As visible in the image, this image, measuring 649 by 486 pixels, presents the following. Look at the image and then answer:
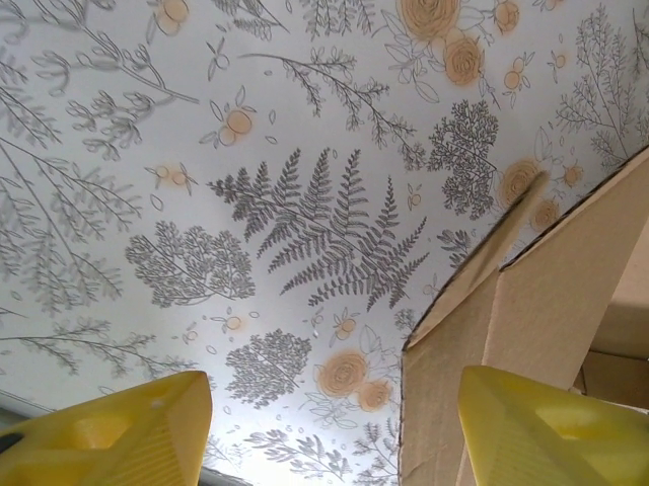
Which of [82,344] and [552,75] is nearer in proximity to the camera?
[82,344]

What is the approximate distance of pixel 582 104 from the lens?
29.2cm

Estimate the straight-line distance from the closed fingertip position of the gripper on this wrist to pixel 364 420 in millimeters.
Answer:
256

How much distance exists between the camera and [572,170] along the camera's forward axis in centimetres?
31.1

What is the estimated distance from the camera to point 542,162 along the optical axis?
0.30 m

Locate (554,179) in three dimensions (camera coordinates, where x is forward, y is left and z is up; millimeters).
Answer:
(307, -177, 50)

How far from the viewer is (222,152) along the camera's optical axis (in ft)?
0.69

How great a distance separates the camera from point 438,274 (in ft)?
0.97

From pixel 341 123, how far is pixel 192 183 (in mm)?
91

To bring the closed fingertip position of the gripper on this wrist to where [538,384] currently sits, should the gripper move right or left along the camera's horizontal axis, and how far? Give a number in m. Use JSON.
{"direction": "right", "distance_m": 0.041}

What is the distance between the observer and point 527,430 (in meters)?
0.06

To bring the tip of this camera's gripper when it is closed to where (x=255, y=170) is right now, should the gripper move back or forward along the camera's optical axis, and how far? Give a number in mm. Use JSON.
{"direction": "forward", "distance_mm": 128}

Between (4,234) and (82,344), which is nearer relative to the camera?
(4,234)

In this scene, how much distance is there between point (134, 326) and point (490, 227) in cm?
25.4

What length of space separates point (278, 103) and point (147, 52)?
6.7 cm

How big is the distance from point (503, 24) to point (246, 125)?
174mm

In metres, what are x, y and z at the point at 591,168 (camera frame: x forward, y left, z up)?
(0.318, -0.215, 0.061)

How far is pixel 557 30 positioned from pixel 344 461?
1.185 feet

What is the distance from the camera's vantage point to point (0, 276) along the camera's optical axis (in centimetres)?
19.4

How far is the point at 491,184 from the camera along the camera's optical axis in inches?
11.25

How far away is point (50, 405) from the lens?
225 mm

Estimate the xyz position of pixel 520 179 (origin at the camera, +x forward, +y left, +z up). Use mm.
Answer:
(294, -144, 48)

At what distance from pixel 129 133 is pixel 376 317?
0.20m

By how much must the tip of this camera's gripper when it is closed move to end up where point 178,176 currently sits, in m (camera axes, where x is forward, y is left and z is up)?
(0.114, 0.080, 0.070)

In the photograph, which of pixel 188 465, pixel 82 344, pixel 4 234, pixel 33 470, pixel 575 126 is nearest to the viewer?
pixel 33 470

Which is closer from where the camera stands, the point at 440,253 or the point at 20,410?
the point at 20,410

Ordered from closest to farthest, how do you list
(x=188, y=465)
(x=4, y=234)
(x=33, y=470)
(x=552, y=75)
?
(x=33, y=470), (x=188, y=465), (x=4, y=234), (x=552, y=75)
